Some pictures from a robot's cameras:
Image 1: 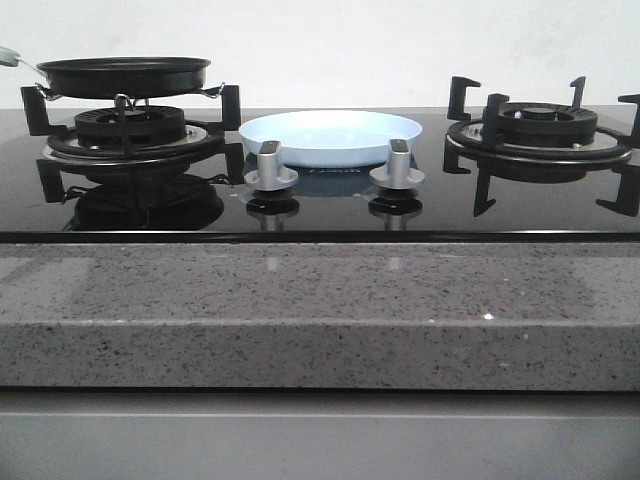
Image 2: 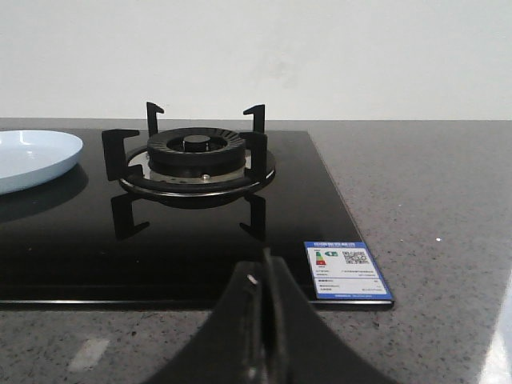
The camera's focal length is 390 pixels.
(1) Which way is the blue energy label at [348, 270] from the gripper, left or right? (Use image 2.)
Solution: right
